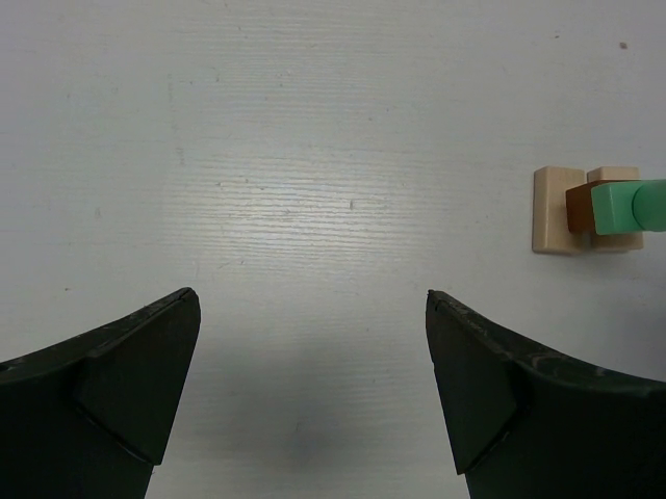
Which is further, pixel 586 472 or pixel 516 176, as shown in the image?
pixel 516 176

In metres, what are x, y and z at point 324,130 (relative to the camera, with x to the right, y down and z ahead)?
(-0.001, -0.086, 0.284)

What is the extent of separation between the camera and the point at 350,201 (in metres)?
0.282

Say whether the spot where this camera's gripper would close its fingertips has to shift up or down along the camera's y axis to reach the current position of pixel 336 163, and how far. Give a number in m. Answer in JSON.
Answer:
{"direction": "up", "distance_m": 0.079}

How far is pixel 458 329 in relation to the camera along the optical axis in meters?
0.112

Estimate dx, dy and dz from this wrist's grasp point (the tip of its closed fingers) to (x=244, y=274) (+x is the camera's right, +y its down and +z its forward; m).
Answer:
(-0.048, -0.002, 0.121)

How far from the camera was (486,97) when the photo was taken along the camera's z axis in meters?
0.300

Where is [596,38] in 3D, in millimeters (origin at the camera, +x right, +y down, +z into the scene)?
(211, -167, 314)

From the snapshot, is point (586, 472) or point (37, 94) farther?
point (37, 94)

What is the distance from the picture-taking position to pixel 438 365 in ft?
0.434

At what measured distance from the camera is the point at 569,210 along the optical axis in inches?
11.06

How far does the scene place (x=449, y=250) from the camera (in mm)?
287

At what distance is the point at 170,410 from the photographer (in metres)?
0.123

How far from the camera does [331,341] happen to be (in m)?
0.273

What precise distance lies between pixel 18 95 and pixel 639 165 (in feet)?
1.458

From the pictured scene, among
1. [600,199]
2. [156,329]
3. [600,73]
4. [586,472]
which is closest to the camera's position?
[586,472]

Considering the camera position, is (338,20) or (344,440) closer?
(344,440)

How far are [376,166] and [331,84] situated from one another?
6.6 centimetres

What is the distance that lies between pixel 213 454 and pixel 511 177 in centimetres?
28.0

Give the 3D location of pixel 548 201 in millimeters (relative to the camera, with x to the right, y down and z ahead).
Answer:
(156, -37, 284)

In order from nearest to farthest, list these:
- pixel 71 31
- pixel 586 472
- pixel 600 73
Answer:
pixel 586 472 < pixel 71 31 < pixel 600 73

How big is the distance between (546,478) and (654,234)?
0.319 metres

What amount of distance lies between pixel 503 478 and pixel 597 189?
22.6 centimetres

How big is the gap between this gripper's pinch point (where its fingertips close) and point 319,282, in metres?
0.126

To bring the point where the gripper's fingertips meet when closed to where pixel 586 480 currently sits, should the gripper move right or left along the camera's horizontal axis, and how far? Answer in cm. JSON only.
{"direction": "right", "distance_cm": 4.5}

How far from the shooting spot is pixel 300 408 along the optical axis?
267 mm

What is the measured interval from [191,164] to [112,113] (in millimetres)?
62
